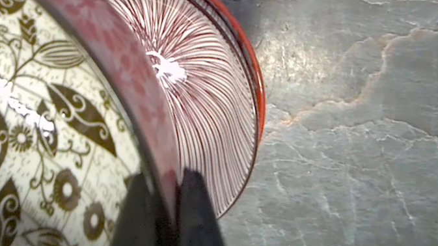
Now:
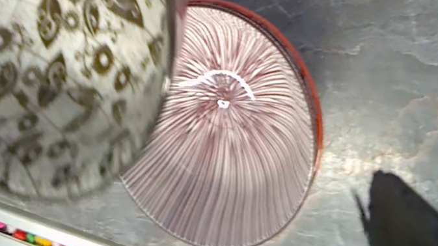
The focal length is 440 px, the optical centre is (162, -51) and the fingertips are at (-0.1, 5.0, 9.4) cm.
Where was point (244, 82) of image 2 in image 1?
[173, 45]
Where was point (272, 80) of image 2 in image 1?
[203, 42]
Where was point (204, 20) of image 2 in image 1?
out of view
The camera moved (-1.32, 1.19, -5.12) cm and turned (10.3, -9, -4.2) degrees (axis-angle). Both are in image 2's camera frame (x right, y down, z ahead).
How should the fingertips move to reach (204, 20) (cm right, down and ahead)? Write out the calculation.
Same point in image 1: out of view, so can't triangulate
Depth by eye ≈ 22.9 cm
Right of the camera ≈ 2.2 cm
Down from the camera ≈ 3.5 cm
Offset = (right, down, depth) − fingertips = (2.2, 3.5, 22.9) − (-0.1, 5.0, 9.4) = (2.3, -1.5, 13.5) cm
Between the fingers? no
